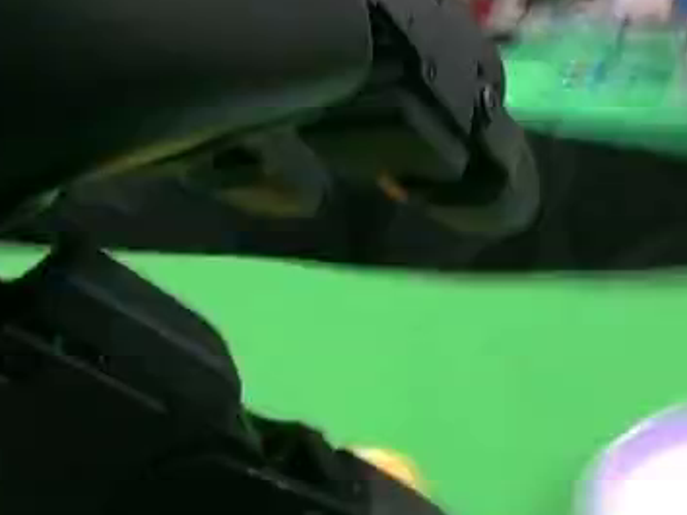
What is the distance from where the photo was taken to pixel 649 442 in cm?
34.2

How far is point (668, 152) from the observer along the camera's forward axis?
86.9cm

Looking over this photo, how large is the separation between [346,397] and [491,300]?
0.174 meters

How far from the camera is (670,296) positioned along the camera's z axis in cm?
56.7

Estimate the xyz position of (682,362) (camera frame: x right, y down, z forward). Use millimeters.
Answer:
(212, 66, 464)

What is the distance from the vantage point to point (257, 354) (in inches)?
18.56

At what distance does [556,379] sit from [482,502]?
130mm

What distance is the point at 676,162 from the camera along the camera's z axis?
34.36 inches

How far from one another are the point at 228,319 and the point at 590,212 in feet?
1.766

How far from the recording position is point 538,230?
35.39 inches

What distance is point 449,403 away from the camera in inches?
16.52

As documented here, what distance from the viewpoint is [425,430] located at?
0.394m

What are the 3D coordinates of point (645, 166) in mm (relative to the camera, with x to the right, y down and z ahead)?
(351, -107, 876)

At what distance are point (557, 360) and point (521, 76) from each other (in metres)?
0.604

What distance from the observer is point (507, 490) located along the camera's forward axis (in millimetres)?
346

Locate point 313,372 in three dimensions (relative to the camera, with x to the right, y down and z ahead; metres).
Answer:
(-0.017, 0.068, 0.451)
